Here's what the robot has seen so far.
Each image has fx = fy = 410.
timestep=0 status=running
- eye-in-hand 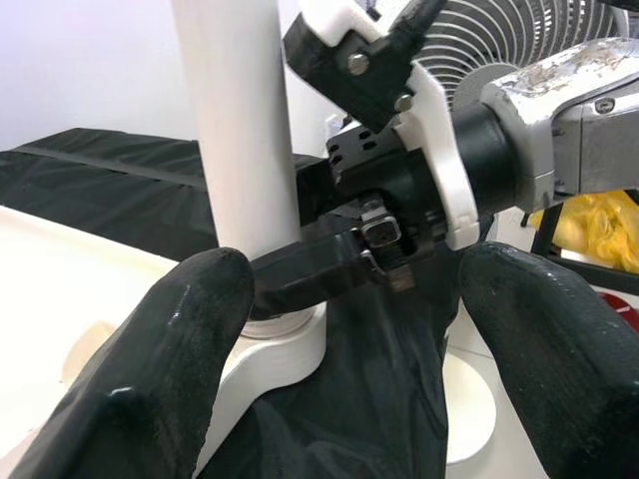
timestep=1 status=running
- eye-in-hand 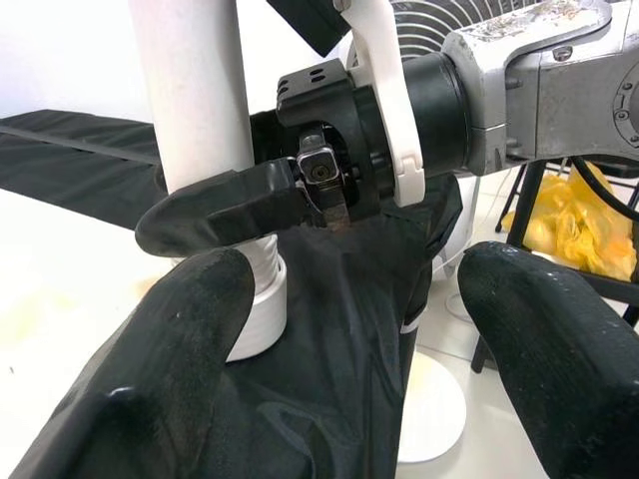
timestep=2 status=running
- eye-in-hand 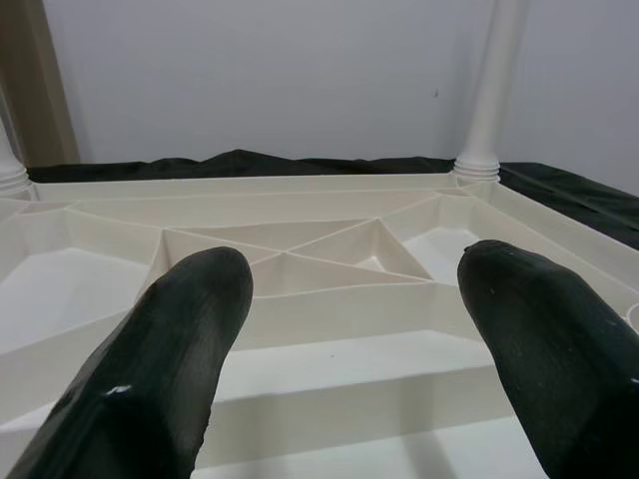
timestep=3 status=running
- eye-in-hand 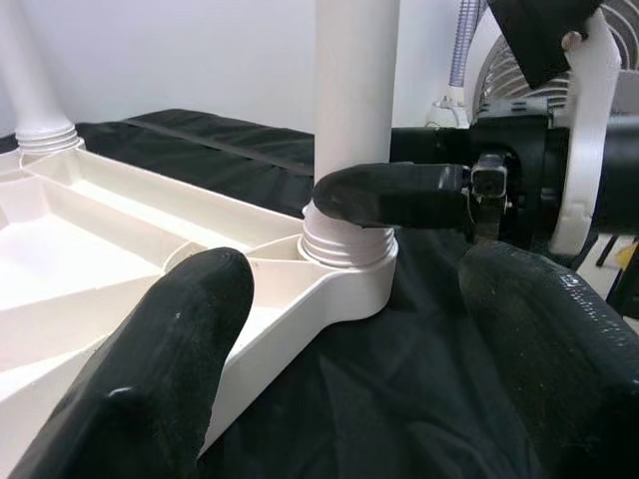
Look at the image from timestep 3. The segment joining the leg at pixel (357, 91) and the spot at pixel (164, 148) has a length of 15.9 inches.
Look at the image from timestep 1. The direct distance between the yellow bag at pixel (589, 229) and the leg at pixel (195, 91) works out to 33.1 inches.
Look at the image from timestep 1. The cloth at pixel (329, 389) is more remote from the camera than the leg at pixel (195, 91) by 1.4 inches.
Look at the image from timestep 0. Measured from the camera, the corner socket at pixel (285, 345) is 7.4 inches away.
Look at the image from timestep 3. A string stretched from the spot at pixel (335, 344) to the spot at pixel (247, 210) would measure 4.2 inches.
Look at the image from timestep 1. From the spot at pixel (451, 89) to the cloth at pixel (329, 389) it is 5.1 inches.
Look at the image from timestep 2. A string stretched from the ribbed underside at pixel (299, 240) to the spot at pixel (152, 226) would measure 4.3 inches.
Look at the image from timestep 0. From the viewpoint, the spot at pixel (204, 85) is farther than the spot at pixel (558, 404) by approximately 3.0 inches.
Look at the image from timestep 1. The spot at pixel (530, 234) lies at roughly 32.0 inches from the camera.
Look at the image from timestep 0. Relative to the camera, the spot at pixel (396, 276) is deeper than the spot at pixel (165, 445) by 3.9 inches.
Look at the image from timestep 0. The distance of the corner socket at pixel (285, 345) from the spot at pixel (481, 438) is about 27.4 inches.
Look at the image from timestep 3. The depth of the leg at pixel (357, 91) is 6.2 inches.
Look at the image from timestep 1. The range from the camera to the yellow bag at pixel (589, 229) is 30.3 inches.
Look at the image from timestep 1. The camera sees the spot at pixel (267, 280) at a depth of 7.3 inches.
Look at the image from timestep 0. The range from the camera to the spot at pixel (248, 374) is 7.2 inches.
